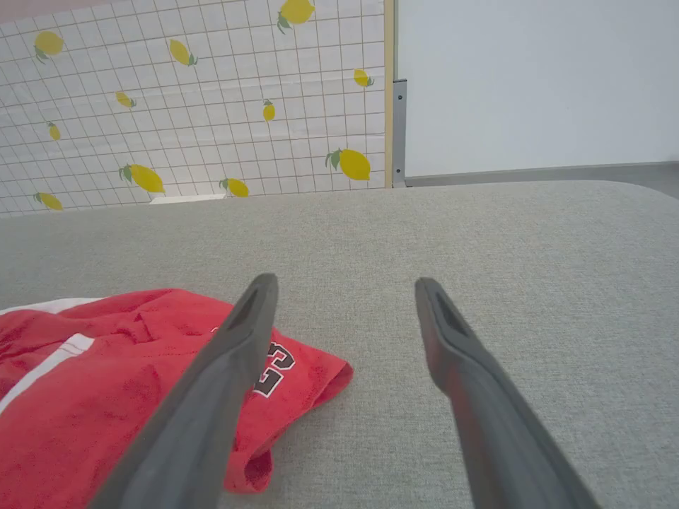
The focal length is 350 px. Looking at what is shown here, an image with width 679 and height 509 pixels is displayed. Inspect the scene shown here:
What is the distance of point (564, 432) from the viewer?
0.18 metres

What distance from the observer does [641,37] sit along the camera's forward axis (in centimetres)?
87.0

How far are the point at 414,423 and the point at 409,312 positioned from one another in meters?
0.08

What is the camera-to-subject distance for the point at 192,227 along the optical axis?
392 mm

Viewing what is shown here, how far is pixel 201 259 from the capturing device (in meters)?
0.34

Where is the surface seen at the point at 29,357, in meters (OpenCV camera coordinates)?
(-0.189, 0.063, 0.204)

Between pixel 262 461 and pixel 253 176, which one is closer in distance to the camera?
pixel 262 461

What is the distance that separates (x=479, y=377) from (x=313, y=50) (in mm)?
859

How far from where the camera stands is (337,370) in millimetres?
200

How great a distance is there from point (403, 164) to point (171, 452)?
3.570 feet

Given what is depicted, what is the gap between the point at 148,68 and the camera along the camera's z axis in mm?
809

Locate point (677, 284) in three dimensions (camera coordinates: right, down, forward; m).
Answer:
(0.267, 0.024, 0.272)

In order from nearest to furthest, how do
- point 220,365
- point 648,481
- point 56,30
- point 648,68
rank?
point 220,365, point 648,481, point 56,30, point 648,68

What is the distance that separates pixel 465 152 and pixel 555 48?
336mm

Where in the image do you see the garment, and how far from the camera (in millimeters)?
[57, 395], 162 millimeters

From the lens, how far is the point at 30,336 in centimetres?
23.9

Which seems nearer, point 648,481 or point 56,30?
point 648,481

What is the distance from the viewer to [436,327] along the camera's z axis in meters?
0.09
